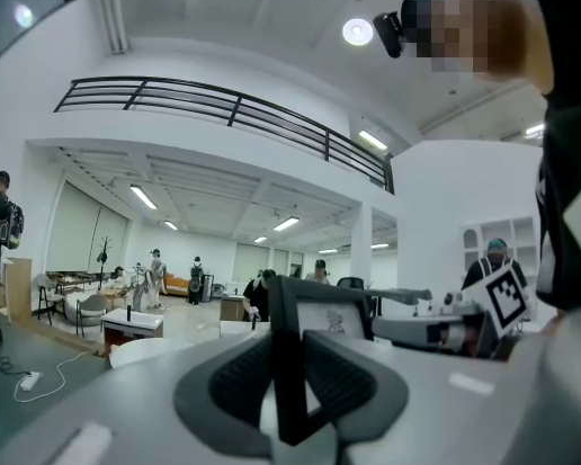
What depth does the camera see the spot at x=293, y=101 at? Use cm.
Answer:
275.5cm
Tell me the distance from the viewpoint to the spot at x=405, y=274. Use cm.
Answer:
253.5cm
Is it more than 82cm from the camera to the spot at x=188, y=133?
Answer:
yes
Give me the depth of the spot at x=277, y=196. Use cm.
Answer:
321.2cm
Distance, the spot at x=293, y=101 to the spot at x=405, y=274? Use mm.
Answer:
3666mm
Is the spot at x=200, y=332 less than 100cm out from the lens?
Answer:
no
